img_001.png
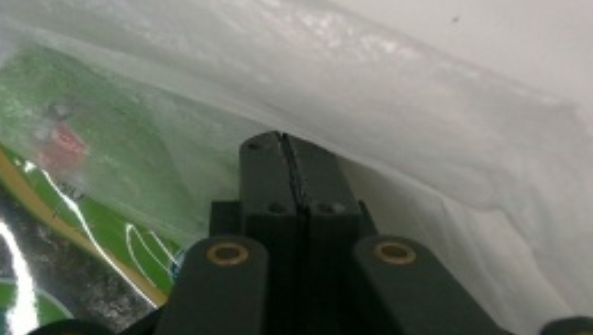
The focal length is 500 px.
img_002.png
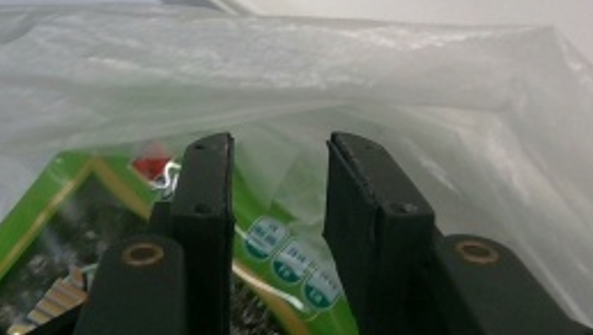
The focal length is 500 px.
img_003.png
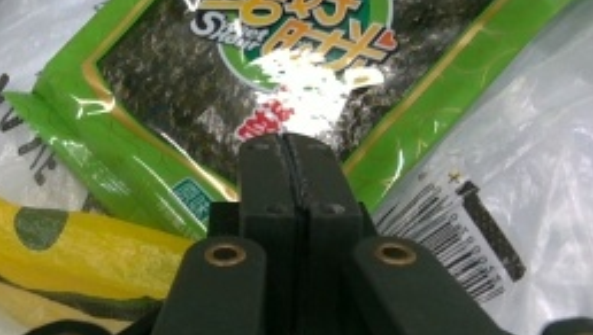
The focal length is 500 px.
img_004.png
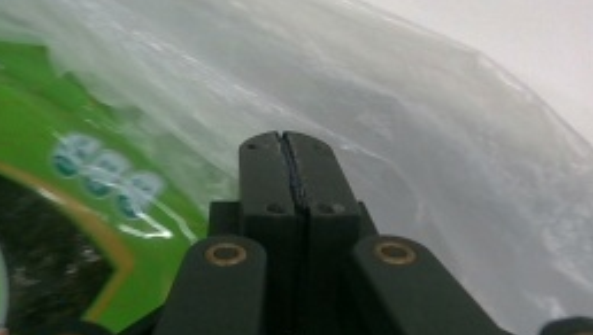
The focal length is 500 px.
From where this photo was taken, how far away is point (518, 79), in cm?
13.3cm
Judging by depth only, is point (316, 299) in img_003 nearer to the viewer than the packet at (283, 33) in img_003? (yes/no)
yes
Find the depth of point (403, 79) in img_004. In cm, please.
11.9cm
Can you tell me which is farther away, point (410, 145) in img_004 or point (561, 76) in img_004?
point (561, 76) in img_004
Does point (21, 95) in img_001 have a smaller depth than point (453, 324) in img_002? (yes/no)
no
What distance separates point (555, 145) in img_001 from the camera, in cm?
9.8cm
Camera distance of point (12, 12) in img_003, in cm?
18.0cm
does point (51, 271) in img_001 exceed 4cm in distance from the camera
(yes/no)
yes
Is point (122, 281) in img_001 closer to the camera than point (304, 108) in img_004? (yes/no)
yes
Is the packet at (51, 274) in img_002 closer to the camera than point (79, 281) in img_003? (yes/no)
no
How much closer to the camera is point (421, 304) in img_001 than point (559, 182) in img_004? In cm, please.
4.3cm
